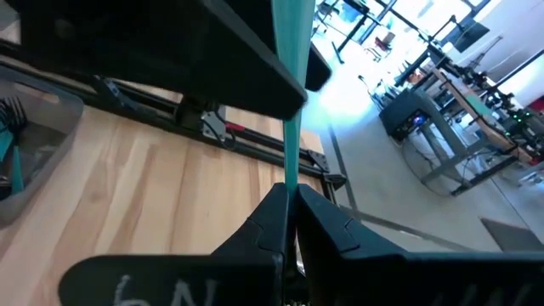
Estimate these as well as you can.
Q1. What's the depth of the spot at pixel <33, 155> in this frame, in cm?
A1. 40.3 centimetres

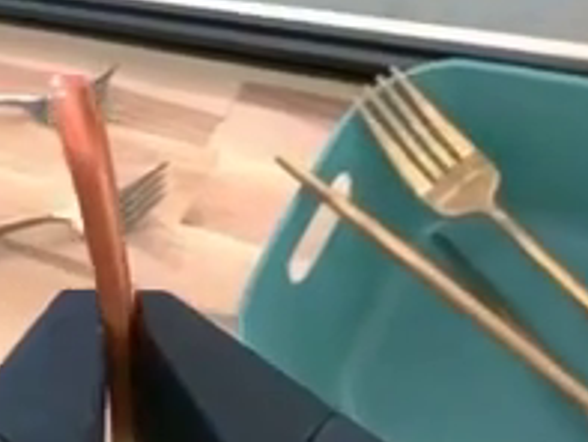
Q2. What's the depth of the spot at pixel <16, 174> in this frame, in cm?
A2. 52.4 centimetres

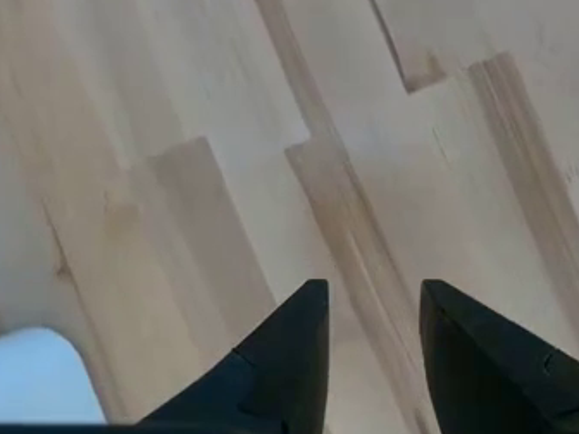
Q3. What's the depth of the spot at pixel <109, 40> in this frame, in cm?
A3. 25.7 centimetres

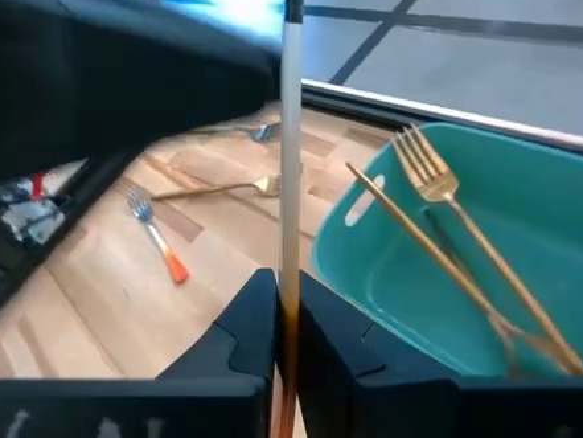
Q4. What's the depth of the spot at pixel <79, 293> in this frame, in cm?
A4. 49.8 centimetres

